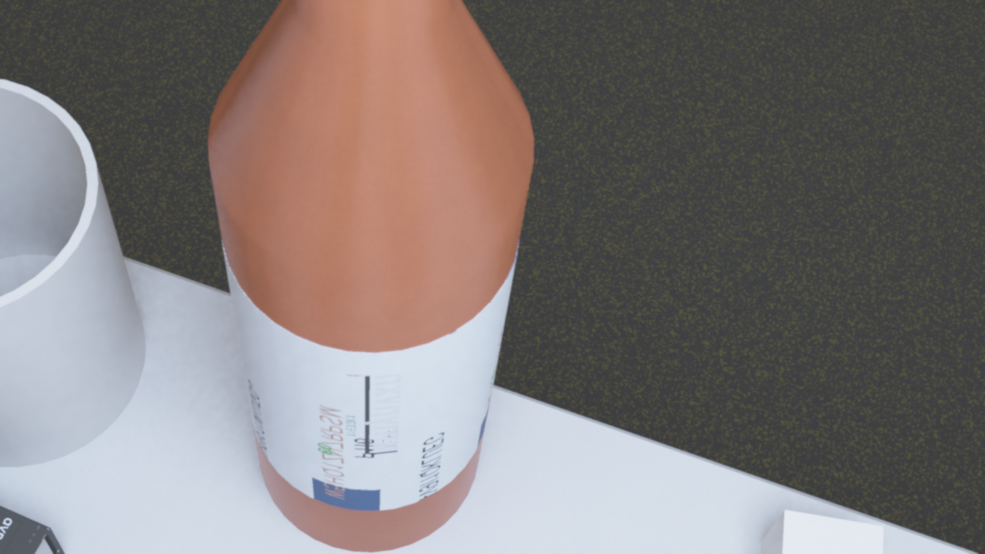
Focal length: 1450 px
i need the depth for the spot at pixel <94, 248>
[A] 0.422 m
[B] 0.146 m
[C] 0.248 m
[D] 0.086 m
[A] 0.422 m
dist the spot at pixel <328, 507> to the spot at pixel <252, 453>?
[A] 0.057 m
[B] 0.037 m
[A] 0.057 m
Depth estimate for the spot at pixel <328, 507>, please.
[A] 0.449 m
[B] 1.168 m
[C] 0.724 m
[A] 0.449 m
